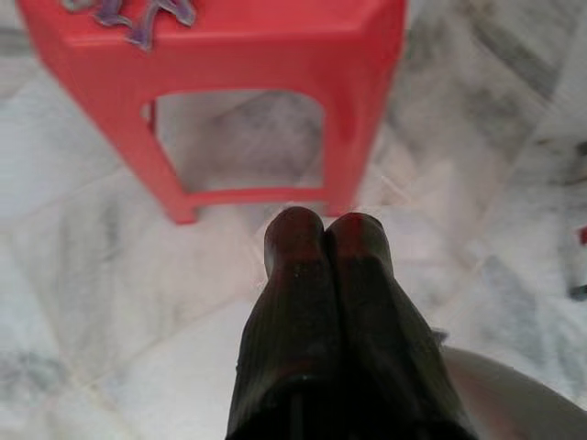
Distance between the surface at <83, 64> and the surface at <293, 168> please
465 mm
Distance between the surface at <422, 162> and the surface at <210, 404> please
567 mm
Distance between the surface at <39, 318> and the surface at <348, 148> please
607 mm
is the camera less than 300 mm away from the surface at <33, 236>
Yes or no?
no
does the camera sit more than 1000 mm from the surface at <210, 404>
Yes or no?
no
What's the distance to the surface at <293, 168> from the camera position?
684 mm
depth from camera for the surface at <39, 318>
638 mm
The surface at <422, 162> or the surface at <348, 148>, which one's closer?
the surface at <348, 148>
